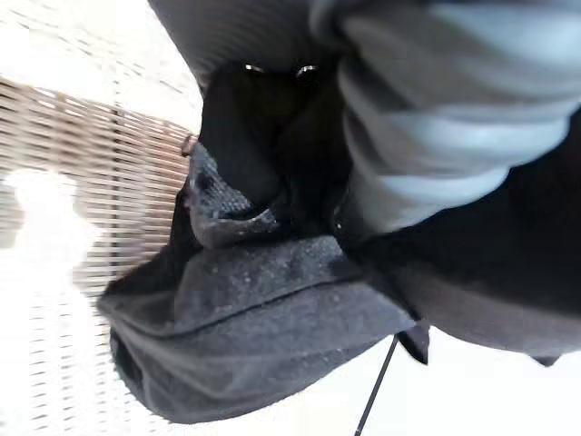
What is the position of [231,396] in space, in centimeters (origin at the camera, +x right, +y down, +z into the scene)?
(-2.6, 6.4, 11.3)

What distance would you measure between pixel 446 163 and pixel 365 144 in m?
0.021

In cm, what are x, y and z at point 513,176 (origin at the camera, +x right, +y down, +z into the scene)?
(7.1, -1.9, 9.3)

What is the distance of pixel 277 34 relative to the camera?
0.262 ft

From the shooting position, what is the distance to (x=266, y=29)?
0.256 feet

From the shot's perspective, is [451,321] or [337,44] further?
[451,321]

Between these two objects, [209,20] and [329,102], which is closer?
[209,20]

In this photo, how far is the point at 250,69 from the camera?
0.096 metres

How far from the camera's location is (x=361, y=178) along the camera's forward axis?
0.085 metres

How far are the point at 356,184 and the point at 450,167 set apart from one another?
2.9 cm

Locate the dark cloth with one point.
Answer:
(262, 318)

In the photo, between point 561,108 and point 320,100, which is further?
point 320,100

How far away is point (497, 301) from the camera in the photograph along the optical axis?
0.290 feet

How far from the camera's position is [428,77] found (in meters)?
0.053

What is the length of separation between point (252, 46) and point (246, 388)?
0.117 m

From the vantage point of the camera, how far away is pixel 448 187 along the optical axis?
6.9 cm

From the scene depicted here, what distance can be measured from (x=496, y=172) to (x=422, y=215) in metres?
0.021

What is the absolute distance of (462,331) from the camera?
9.3cm
